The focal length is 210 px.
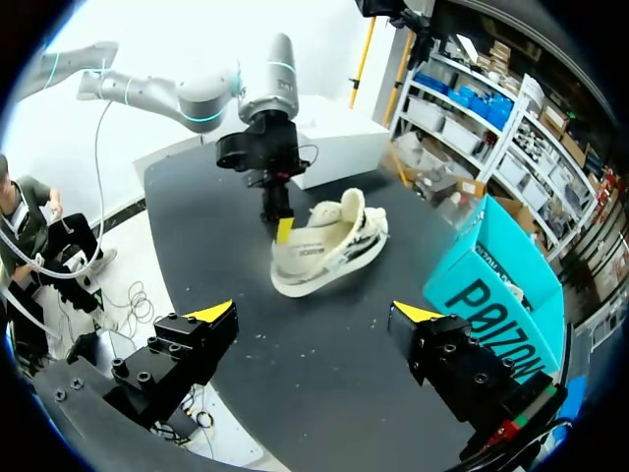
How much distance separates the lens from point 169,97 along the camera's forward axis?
22.4cm

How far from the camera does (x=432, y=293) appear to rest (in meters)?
0.346

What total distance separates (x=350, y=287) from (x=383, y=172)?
0.441 meters

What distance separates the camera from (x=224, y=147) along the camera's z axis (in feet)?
0.736

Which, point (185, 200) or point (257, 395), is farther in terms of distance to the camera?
point (185, 200)

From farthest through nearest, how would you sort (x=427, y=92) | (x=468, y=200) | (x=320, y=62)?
(x=427, y=92) > (x=468, y=200) > (x=320, y=62)

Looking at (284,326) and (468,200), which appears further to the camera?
(468,200)

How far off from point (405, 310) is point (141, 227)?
174.5 cm

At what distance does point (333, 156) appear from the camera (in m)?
0.489

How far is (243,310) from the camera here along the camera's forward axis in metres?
0.300

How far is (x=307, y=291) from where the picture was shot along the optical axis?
1.038 ft

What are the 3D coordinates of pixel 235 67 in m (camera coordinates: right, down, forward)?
(-0.129, -0.269, 0.238)

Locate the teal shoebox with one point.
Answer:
(491, 295)

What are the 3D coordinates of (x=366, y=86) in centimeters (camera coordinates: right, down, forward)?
(51.6, -148.8, 167.0)

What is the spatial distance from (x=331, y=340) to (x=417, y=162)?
242.3 centimetres

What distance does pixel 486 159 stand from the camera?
1.453m

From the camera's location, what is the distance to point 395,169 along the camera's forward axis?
203.2cm

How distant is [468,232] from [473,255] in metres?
0.124
